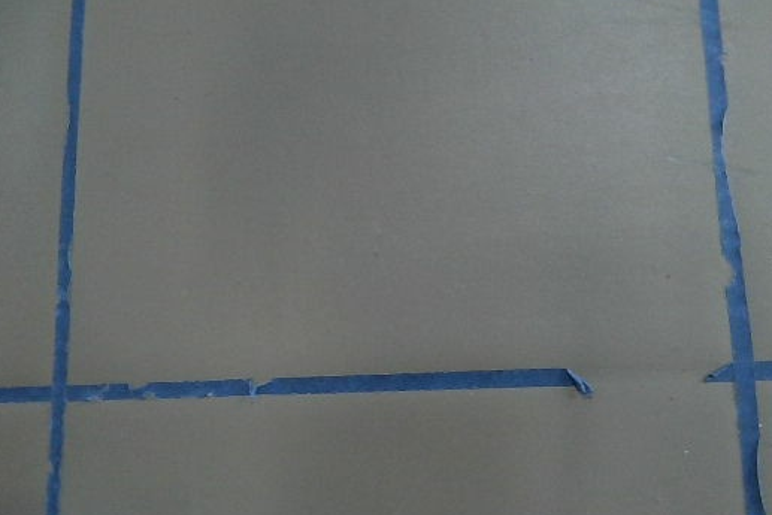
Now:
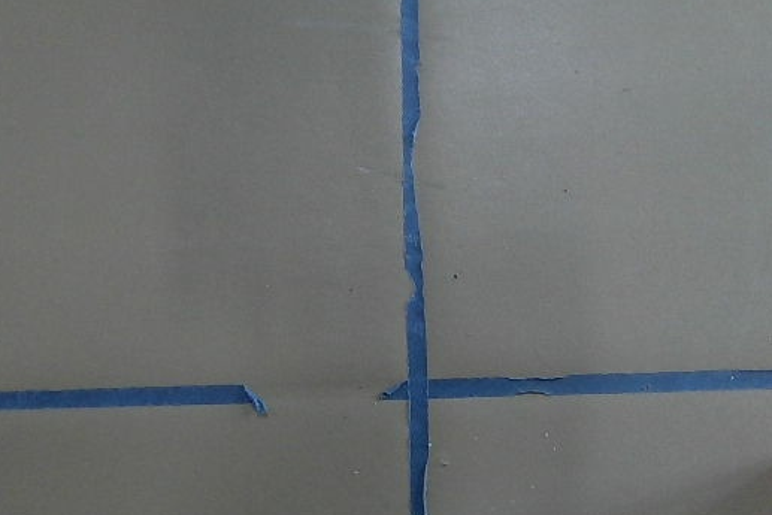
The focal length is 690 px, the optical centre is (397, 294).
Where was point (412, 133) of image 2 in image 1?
[721, 121]
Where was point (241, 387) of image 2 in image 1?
[564, 370]
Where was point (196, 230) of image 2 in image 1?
[508, 222]
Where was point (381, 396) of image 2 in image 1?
[707, 378]
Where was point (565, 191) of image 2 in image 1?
out of view
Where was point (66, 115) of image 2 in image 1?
[375, 118]
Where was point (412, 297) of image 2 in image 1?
[733, 282]
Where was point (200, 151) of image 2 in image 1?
[507, 147]
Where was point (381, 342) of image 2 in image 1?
[703, 326]
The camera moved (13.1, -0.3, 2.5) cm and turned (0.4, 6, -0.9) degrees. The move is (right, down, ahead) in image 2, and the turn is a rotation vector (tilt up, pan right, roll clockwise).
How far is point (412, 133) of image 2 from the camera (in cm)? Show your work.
In image 1: (721, 121)
Lens distortion: small
Without the rotation = (721, 121) rotated by (-0.4, -6, 0.9) degrees = (639, 138)
Disparity in x = 639 - 412 = 227 px
Pixels from centre = 639 - 397 = 242 px
Depth = (focal length × move right - pixels from centre × move ahead) / disparity = (690 × 13.1 - 242 × 2.5) / 227 = (9039 - 605) / 227 = 8434 / 227 = 37.2 cm
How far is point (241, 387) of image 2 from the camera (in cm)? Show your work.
In image 1: (564, 370)
Lens distortion: small
Without the rotation = (564, 370) rotated by (-0.4, -6, 0.9) degrees = (488, 375)
Disparity in x = 488 - 241 = 247 px
Pixels from centre = 488 - 397 = 91 px
Depth = (focal length × move right - pixels from centre × move ahead) / disparity = (690 × 13.1 - 91 × 2.5) / 247 = (9039 - 227.5) / 247 = 8811.5 / 247 = 35.7 cm
